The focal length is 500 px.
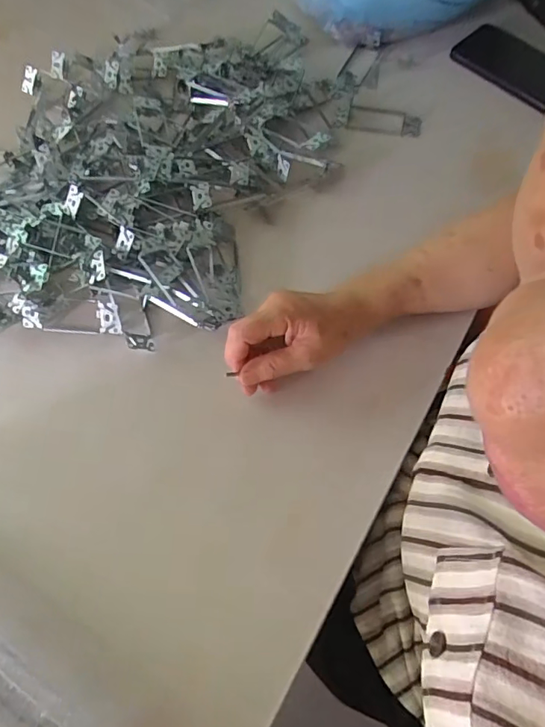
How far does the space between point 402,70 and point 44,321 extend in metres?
0.542

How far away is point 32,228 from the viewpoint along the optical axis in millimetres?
555

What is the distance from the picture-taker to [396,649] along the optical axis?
16.90 inches

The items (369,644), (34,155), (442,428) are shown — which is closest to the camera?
(442,428)

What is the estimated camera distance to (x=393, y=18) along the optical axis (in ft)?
2.108

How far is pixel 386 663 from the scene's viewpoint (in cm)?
43.2

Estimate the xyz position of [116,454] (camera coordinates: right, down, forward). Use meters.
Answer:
(-0.152, 0.089, 0.488)

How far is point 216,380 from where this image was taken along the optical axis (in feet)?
1.614

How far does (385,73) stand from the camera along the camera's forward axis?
2.120 ft

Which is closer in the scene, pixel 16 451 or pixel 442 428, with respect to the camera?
pixel 442 428

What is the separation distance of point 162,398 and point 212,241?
17.7 centimetres

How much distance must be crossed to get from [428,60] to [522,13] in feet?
0.463

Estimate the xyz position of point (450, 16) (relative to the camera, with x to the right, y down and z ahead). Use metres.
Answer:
(0.226, -0.441, 0.634)

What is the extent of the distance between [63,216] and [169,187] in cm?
12.6

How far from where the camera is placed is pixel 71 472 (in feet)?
1.585

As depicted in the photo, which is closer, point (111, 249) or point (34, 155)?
point (111, 249)

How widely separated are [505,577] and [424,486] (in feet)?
0.324

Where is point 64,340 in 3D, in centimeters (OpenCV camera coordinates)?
(-22.1, -2.4, 53.1)

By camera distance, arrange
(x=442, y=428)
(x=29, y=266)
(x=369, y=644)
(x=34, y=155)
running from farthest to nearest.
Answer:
(x=34, y=155) > (x=29, y=266) > (x=369, y=644) > (x=442, y=428)

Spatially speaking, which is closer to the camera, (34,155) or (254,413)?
(254,413)

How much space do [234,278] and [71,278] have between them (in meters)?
0.174

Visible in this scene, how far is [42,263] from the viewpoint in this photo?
1.768 feet

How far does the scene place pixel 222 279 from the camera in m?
0.552
